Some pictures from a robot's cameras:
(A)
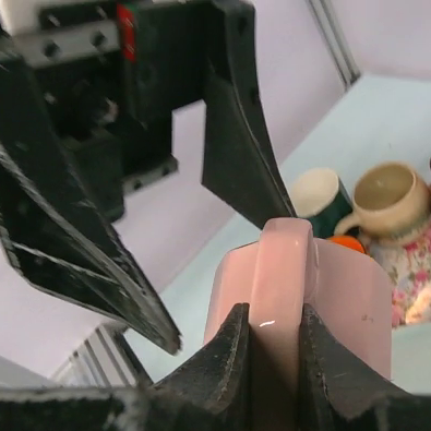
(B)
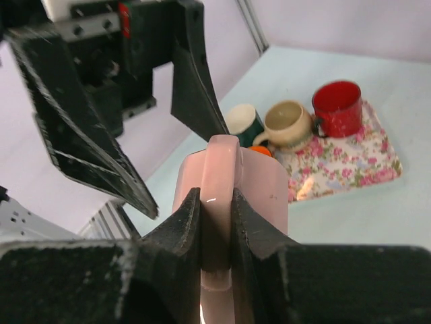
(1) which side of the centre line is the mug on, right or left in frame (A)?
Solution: right
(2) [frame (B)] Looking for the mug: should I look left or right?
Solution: right
